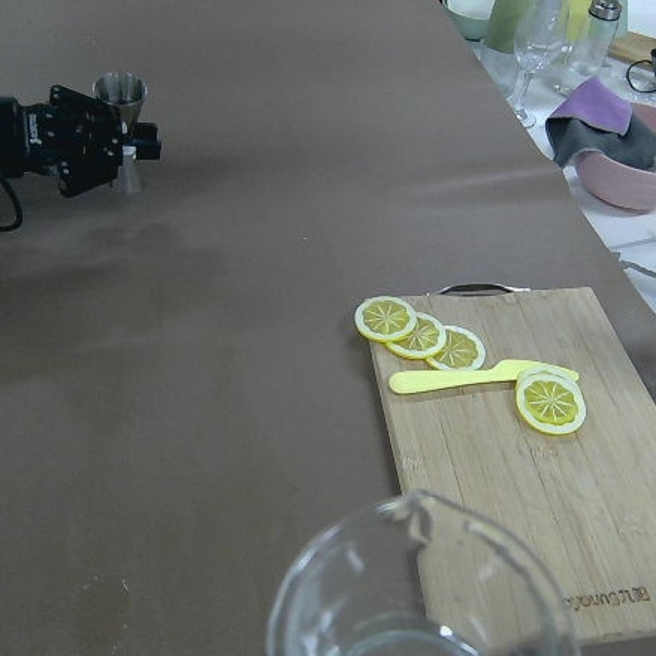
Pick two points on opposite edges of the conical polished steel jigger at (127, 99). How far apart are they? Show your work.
Actual size ≈ 5.5 cm
Endpoints: (107, 73), (138, 114)
Size in pixels = √((138 - 107)² + (114 - 73)²) = 51 px
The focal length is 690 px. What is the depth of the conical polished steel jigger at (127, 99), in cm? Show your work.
Distance from the camera = focal length × actual size / size in pixels = 690 × 5.5 / 51 = 74.4 cm
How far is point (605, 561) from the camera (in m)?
0.499
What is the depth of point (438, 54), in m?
1.089
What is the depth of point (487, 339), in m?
0.641
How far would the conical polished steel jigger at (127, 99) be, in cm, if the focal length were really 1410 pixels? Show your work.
Distance from the camera = focal length × actual size / size in pixels = 1410 × 5.5 / 51 = 152.1 cm
